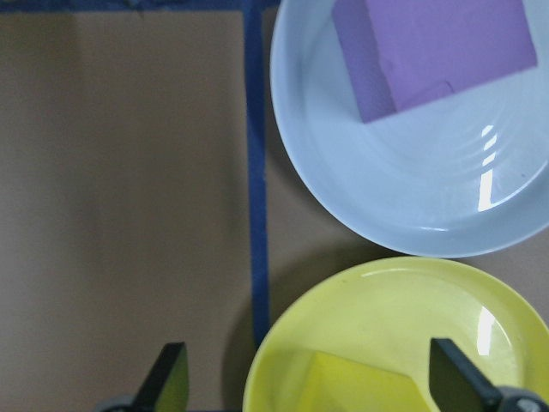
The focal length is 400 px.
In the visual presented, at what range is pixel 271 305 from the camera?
24.1 cm

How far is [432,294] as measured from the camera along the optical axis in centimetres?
23.9

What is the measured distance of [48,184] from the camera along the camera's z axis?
22.6cm

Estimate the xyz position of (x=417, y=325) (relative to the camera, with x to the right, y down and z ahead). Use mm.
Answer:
(85, 73, 242)

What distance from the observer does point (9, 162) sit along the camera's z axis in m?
0.22

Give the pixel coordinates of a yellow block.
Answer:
(364,381)

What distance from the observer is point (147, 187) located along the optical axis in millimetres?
227

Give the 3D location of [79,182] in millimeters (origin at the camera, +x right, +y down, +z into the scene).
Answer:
(-113, -13, 226)

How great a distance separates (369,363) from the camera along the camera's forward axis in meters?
0.24

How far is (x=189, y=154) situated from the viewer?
0.22 m

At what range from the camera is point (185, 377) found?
5.67 inches

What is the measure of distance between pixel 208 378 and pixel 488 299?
6.97 inches

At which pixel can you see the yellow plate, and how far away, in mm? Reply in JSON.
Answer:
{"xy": [386, 318], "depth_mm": 240}

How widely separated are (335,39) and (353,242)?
115mm

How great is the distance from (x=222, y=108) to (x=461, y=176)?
0.464ft

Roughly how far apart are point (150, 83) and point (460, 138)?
177 mm
